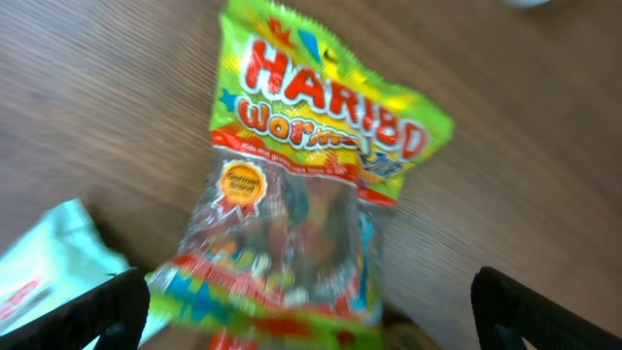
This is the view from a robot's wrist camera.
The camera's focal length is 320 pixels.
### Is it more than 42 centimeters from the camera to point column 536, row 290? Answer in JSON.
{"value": false}

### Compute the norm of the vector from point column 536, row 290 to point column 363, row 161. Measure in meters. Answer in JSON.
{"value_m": 0.213}

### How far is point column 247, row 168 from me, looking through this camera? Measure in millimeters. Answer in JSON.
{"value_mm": 162}

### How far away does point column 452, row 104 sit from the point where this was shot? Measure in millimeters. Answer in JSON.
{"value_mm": 212}

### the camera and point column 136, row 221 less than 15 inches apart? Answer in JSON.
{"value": true}

